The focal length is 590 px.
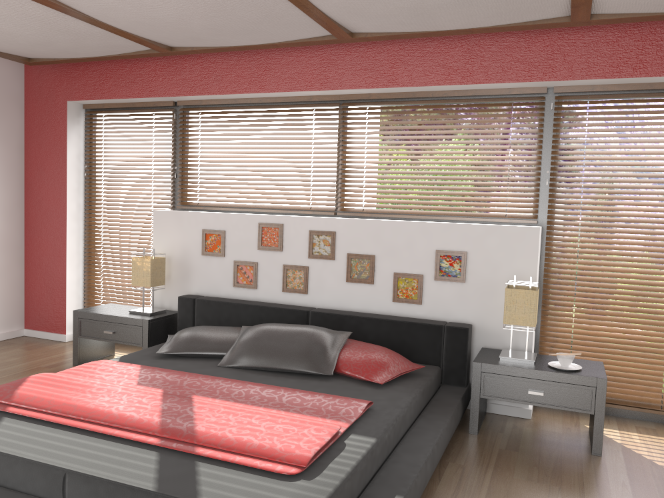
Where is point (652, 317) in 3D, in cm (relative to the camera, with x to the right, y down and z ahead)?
(199, 43, 368)

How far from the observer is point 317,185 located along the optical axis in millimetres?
4457

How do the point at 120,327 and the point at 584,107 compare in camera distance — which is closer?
the point at 584,107

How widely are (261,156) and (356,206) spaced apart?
89 centimetres

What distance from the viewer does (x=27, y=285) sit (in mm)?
5367

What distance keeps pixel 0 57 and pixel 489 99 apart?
160 inches

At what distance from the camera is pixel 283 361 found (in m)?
3.38

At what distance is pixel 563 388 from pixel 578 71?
189 cm

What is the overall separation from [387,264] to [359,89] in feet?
4.05

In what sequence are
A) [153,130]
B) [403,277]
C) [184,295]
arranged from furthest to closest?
[153,130] → [184,295] → [403,277]

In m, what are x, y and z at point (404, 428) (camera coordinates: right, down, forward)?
(0.35, 0.87, 2.86)

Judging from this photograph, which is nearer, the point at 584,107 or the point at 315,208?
the point at 584,107

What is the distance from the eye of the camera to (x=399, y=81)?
4.01 m

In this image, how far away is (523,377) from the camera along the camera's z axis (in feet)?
10.8

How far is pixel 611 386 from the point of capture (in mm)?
3776

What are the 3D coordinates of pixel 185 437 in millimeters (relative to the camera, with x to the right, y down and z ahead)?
(-579, 741, 2325)

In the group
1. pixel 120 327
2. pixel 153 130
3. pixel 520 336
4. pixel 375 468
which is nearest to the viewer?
pixel 375 468

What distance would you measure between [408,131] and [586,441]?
2.29 m

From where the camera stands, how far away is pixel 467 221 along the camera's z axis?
4093 mm

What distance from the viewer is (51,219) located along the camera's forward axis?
5.22m

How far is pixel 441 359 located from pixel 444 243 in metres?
0.74

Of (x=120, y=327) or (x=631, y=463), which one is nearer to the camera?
(x=631, y=463)

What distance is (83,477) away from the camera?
206cm
